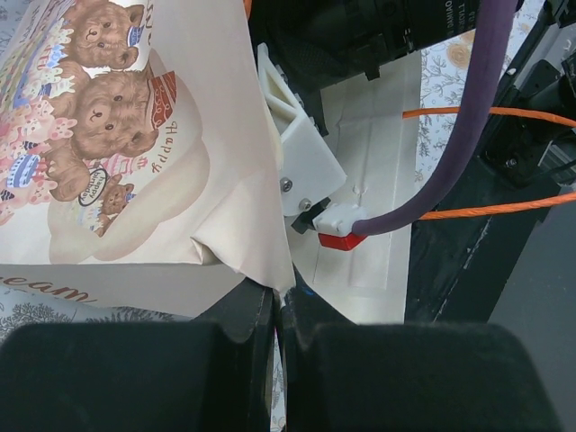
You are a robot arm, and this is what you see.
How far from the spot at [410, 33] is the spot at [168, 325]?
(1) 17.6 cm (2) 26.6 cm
1
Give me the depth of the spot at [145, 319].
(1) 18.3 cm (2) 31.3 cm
2
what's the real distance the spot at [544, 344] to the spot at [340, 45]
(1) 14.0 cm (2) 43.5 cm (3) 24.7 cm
2
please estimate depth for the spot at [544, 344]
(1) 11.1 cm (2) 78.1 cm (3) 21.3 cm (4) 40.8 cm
4
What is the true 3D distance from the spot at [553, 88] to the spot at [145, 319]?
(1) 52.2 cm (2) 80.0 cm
1
